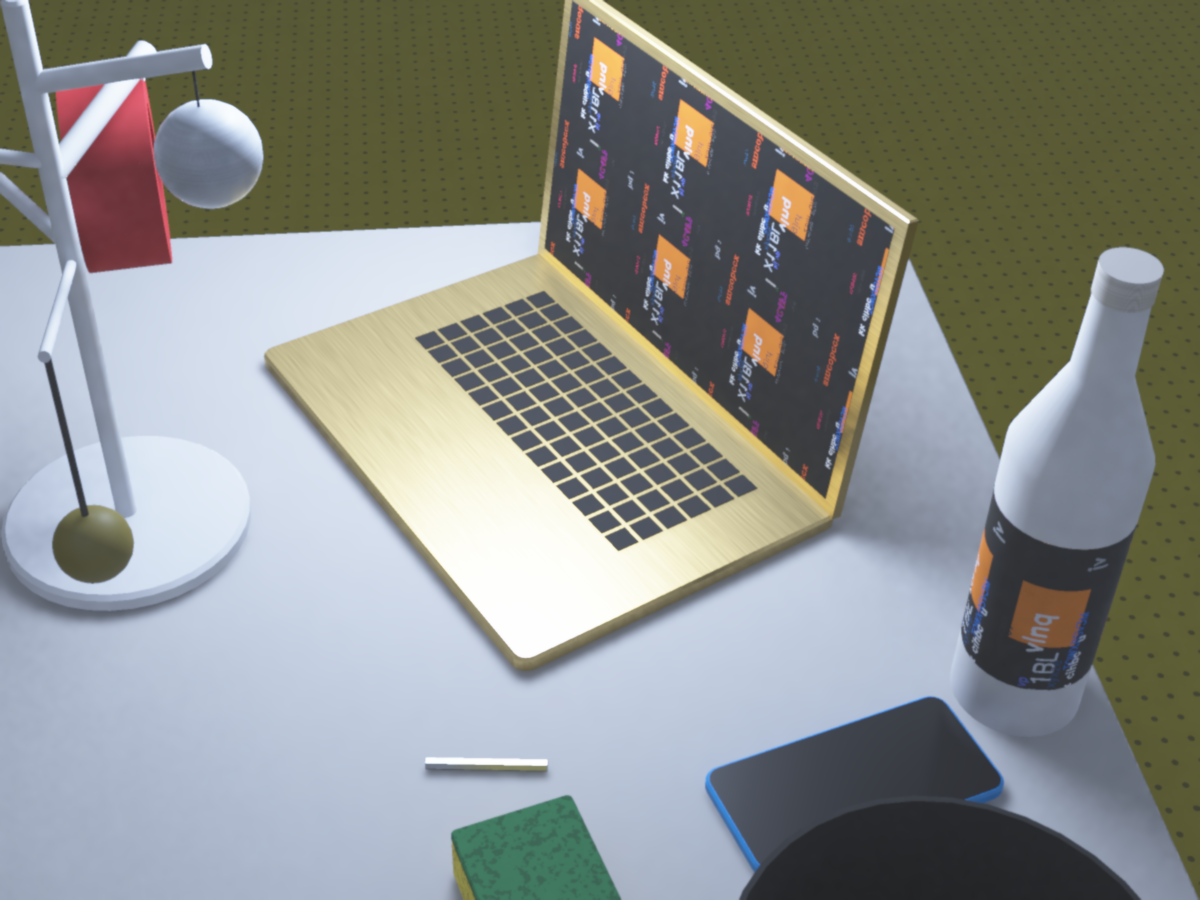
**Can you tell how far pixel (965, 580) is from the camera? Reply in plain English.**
The depth is 106 centimeters.

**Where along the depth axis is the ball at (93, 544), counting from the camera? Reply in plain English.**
The depth is 83 centimeters.

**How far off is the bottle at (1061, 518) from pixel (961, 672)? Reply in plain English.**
Just about 15 centimeters.

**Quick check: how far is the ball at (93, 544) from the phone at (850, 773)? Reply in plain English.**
It comes to 42 centimeters.

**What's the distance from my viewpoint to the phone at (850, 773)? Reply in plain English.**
I'd estimate 93 centimeters.

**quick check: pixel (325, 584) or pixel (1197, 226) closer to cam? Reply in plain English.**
Closer: pixel (325, 584)

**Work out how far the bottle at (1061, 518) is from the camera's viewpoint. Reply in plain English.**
Around 86 centimeters.

